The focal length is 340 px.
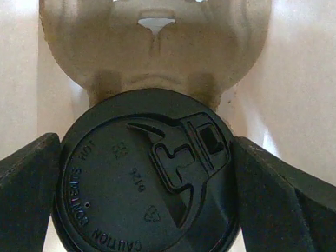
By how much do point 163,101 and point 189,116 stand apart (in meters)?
0.012

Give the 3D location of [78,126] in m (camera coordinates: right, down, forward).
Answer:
(-0.035, 0.000, 0.132)

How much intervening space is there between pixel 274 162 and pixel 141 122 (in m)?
0.052

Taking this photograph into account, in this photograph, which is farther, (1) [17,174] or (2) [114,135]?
(2) [114,135]

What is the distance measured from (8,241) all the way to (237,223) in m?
0.080

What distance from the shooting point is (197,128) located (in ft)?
0.445

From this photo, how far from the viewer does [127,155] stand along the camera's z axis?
133 millimetres

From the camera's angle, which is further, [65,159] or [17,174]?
[65,159]

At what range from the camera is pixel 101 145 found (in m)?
0.133

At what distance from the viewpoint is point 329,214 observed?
71mm

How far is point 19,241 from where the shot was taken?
0.102 meters

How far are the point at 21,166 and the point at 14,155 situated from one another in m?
0.013

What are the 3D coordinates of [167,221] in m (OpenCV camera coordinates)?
(0.000, 0.035, 0.130)

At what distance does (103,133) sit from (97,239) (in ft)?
0.128

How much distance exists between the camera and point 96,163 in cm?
13.2

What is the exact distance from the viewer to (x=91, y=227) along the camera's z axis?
12.8cm

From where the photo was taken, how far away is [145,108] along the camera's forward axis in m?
0.135

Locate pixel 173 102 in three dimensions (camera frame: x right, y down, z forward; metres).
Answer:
(0.002, -0.009, 0.137)

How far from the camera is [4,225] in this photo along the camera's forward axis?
90mm
